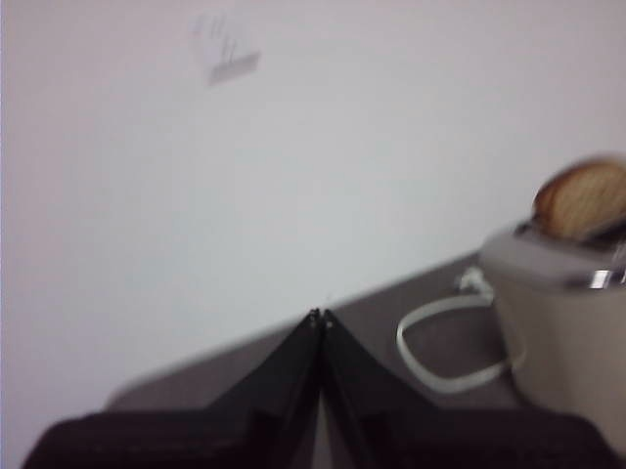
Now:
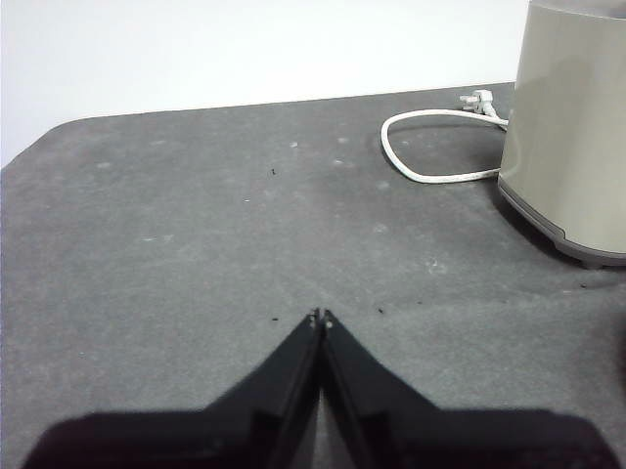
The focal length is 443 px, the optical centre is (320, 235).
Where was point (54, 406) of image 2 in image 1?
out of view
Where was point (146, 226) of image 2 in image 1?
out of view
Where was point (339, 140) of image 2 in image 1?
hidden
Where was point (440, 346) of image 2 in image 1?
out of view
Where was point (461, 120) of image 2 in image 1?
[462, 302]
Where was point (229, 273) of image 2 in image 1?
out of view
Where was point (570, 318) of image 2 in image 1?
out of view
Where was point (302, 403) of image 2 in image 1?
on the gripper
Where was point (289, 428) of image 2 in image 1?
on the gripper
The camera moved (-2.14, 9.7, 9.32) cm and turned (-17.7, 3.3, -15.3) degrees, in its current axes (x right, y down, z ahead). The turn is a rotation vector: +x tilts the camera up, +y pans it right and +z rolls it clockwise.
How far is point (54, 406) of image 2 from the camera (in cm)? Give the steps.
Same point in image 1: out of view, so can't triangulate
Estimated depth: about 25.5 cm
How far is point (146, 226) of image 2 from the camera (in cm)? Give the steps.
Same point in image 1: out of view, so can't triangulate
Estimated depth: about 42.1 cm
